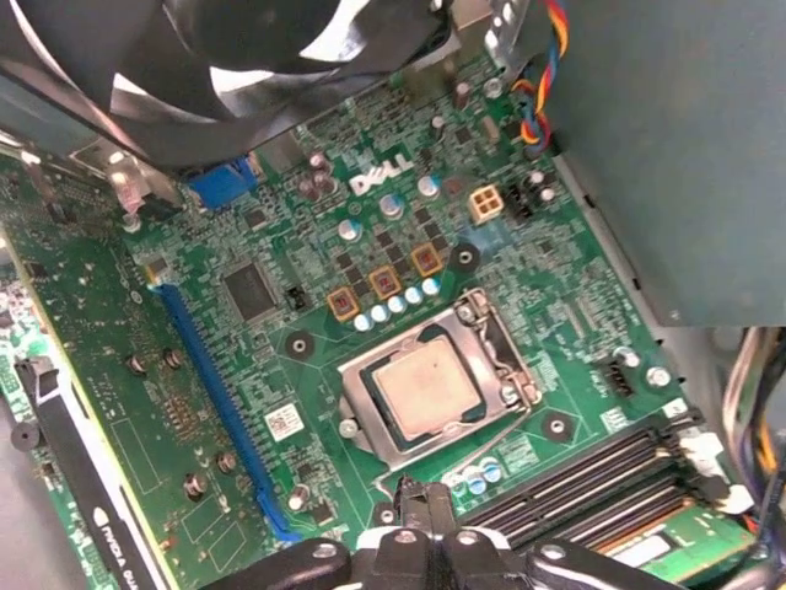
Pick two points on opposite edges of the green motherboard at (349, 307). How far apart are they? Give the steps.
Actual size ≈ 18.3 cm
Endpoints: (76, 379), (597, 242)
Apparent size = √((597 − 76)² + (379 − 242)²) = 539 px
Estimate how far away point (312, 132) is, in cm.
20.0
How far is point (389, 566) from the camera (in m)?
0.10
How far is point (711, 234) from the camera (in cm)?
14.1
